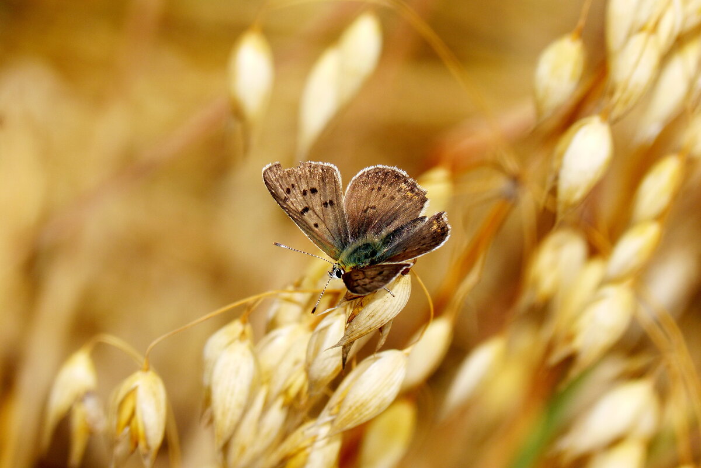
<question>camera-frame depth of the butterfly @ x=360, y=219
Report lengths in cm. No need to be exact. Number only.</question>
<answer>10</answer>
